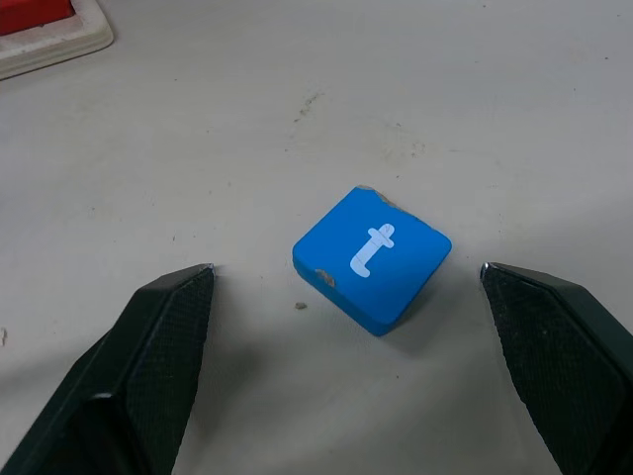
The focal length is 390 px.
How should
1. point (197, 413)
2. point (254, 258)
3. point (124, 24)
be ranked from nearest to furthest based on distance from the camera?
point (197, 413)
point (254, 258)
point (124, 24)

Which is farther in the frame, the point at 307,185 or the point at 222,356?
the point at 307,185

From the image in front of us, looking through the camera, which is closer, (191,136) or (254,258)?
(254,258)

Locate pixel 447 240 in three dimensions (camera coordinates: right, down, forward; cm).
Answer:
(3.4, 0.1, 9.9)

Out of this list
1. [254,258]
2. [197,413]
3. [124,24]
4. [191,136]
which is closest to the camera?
[197,413]

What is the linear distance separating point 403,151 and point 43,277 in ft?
0.37

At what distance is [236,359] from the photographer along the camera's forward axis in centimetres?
9.1

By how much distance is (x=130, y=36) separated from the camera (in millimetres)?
161

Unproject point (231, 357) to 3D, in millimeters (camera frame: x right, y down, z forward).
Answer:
(-19, 28, 92)

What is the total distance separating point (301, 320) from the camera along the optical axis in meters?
0.10

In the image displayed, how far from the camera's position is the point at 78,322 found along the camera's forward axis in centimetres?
9.7

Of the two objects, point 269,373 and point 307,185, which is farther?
point 307,185

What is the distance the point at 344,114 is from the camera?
0.14 metres

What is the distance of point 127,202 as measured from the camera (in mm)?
116

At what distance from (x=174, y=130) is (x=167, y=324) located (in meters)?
0.08

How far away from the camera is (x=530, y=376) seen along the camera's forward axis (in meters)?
0.08

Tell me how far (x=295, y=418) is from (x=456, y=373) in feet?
0.13

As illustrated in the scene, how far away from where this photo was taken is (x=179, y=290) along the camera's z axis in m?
0.08

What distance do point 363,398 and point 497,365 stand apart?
0.109 feet

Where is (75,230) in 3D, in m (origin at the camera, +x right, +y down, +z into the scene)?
(-0.068, -0.002, 0.111)

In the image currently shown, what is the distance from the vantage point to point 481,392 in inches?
3.48

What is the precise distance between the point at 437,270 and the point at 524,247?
27mm

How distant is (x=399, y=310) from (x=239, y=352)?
3.9 cm
